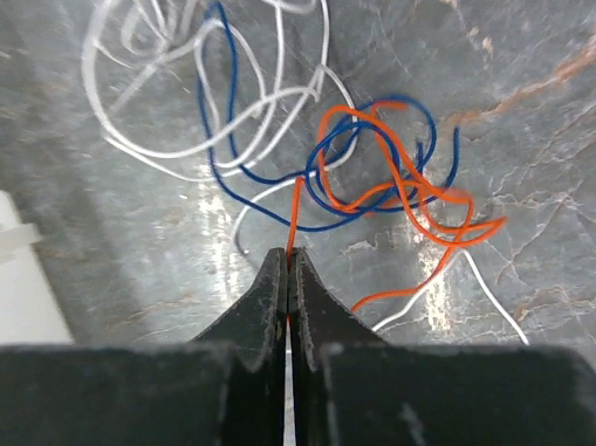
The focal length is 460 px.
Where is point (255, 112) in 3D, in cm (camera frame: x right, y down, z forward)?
(-1.8, -4.8, 19.9)

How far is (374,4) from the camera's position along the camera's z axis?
0.181 meters

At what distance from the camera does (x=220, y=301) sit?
8.76 inches

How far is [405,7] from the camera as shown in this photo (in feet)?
0.588

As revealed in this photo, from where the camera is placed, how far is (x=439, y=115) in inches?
7.35

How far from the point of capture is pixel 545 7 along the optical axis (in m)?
0.171

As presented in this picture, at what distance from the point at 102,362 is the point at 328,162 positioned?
0.561ft

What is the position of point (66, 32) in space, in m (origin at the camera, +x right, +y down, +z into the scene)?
(-0.106, -0.087, 0.204)

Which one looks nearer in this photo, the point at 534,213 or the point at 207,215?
the point at 534,213

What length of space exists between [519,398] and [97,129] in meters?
0.218

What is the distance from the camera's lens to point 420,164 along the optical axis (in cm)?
19.2

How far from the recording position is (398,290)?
0.679 feet

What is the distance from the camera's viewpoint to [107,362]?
3.4 centimetres

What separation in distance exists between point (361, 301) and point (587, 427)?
18.1 cm

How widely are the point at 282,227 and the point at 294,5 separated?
3.75 inches

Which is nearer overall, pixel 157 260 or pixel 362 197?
pixel 362 197

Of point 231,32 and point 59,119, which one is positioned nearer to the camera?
point 231,32
